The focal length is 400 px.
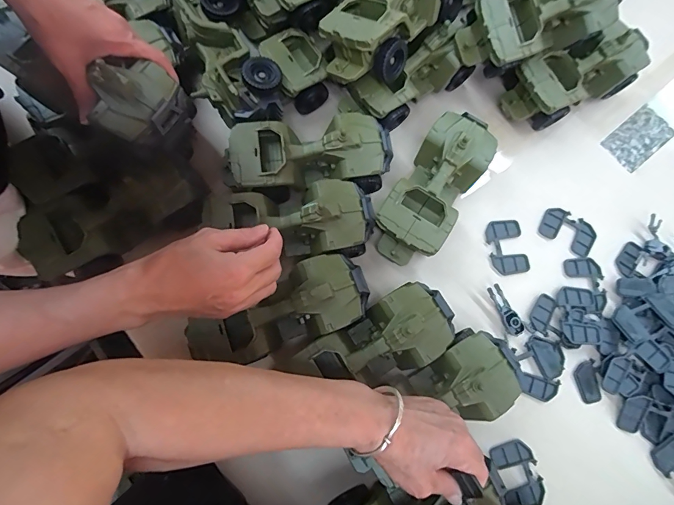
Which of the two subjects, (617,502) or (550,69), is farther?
(550,69)

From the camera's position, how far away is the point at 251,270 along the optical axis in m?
0.32

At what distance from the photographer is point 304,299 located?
39.8cm

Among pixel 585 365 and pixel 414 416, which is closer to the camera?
pixel 414 416

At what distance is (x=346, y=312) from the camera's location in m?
0.41

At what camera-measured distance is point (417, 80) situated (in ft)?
1.71

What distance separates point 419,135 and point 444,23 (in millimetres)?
131

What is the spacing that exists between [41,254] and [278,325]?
250 mm

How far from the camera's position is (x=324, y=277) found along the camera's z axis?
41.2 cm

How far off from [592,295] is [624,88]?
0.30 meters

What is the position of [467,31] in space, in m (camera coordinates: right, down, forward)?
(0.152, -0.258, 0.464)

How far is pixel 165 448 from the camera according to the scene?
228 millimetres

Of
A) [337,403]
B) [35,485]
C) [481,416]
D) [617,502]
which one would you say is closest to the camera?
[35,485]

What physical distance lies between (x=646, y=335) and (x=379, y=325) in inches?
12.47

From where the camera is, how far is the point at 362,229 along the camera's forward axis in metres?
0.43

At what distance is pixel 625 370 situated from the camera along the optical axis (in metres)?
0.46

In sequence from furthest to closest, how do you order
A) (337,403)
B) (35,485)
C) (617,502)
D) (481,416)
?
(617,502) > (481,416) > (337,403) > (35,485)

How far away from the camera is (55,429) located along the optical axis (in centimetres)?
18.9

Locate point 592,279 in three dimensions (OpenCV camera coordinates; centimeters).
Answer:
(31.8, 3.4, 49.5)

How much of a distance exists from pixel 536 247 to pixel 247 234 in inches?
14.34

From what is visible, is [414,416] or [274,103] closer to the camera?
[414,416]

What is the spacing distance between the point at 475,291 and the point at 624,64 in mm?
339

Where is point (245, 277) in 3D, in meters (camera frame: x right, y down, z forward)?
(-0.072, 0.020, 0.316)
